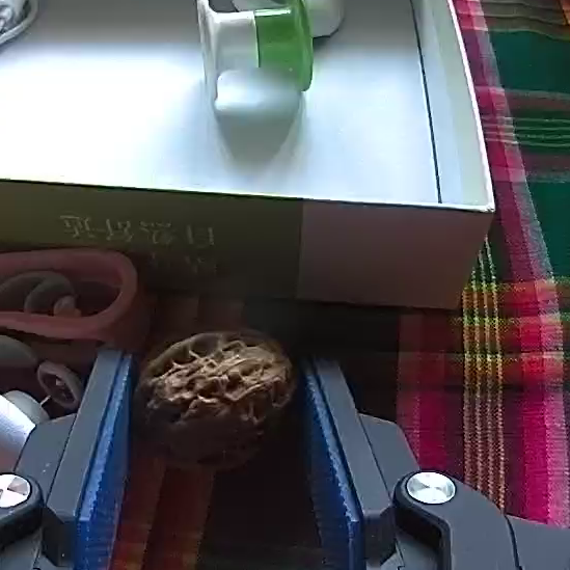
Input: Would turning the camera right swing it away from or toward the green box at (111, 223)?
A: away from B: toward
Output: A
Input: Suppose both were swapped for identical balls at the same spots. Which ball would appear tinier, the green-and-white reel at (256, 42) or the brown walnut at (215, 407)?
A: the brown walnut B: the green-and-white reel
Output: B
